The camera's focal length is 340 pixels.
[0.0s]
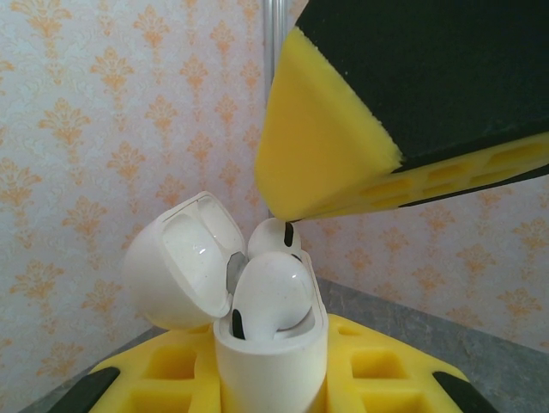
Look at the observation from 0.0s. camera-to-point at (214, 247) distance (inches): 2.7
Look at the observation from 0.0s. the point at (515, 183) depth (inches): 20.4
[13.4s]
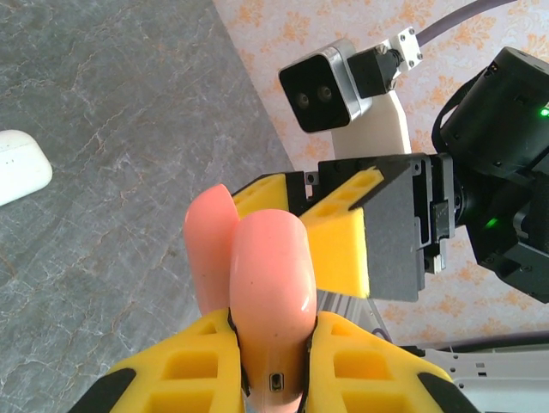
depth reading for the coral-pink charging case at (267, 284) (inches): 2.8
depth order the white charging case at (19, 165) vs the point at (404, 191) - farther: white charging case at (19, 165)
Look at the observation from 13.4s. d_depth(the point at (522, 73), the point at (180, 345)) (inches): 4.2
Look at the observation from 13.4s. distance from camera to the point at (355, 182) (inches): 5.9
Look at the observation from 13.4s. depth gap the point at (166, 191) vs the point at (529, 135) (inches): 6.9
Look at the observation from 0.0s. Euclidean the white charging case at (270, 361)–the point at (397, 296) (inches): 27.7
